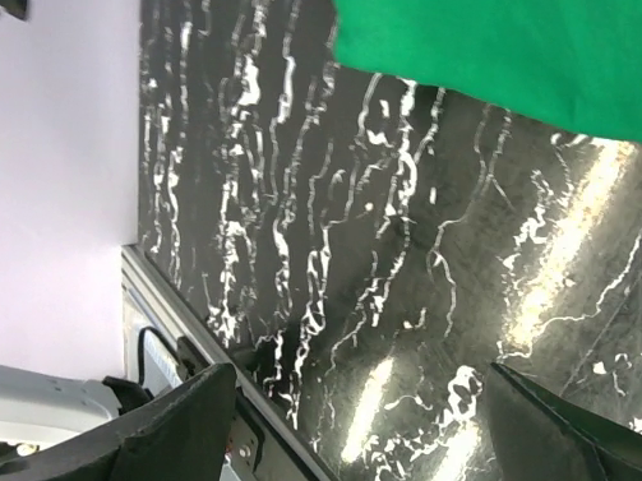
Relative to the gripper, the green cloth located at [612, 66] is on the right.
